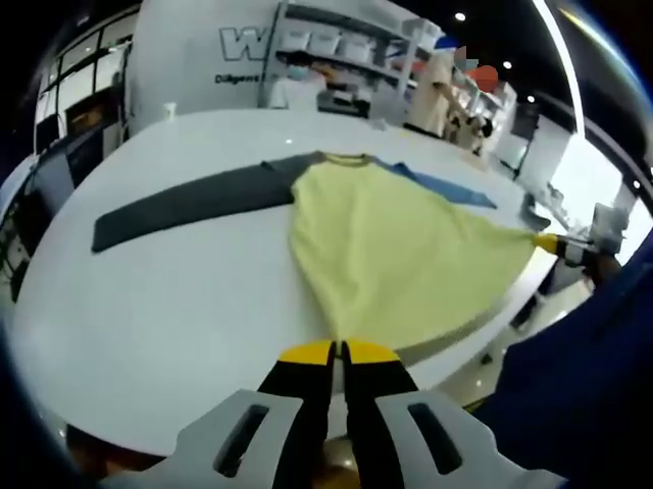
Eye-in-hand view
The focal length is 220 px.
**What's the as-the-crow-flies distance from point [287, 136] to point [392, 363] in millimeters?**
Roughly 618 mm

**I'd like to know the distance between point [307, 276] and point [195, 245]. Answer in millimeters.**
Roughly 132 mm

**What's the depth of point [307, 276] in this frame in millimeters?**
Roughly 210 mm

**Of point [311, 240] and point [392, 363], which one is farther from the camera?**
Point [311, 240]

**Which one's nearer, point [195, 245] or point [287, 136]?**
Point [195, 245]

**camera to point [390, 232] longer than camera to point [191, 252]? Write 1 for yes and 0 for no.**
1

